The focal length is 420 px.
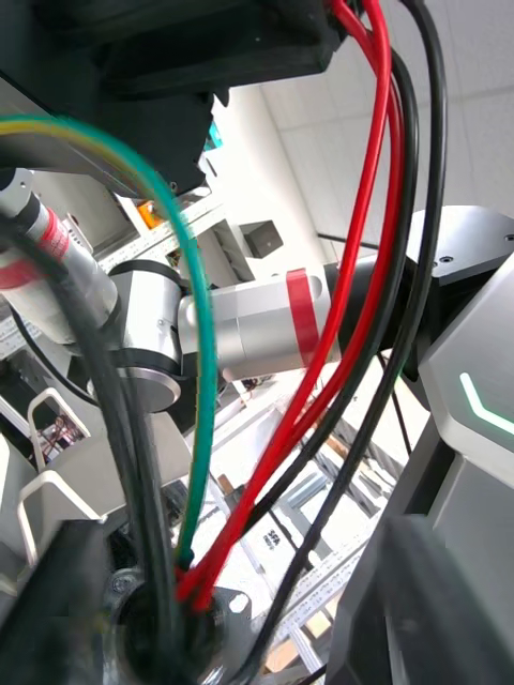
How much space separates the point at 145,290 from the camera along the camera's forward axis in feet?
1.23

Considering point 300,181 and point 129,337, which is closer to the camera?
point 129,337

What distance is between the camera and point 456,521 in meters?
0.17

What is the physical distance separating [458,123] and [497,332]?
6.813 ft

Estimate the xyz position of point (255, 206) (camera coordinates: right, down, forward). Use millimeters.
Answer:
(14, -920, 2859)

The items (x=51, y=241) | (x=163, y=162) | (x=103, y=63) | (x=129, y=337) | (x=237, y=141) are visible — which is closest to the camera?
(x=103, y=63)

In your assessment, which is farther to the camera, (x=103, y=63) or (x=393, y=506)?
(x=393, y=506)

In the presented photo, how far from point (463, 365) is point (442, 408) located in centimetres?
2.3

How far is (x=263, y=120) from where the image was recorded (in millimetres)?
2767

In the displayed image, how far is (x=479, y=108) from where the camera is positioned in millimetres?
1732

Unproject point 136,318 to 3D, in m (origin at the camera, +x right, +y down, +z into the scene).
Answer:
(-0.099, -0.019, 0.358)

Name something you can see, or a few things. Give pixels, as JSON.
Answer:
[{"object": "round metal socket", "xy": [161, 632]}]

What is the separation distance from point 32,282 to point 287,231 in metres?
2.91

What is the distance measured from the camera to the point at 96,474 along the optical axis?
1233 millimetres

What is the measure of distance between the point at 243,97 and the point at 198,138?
2.91 meters

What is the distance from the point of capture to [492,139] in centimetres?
177.3

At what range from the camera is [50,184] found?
7.007 ft

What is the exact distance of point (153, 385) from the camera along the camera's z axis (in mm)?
348
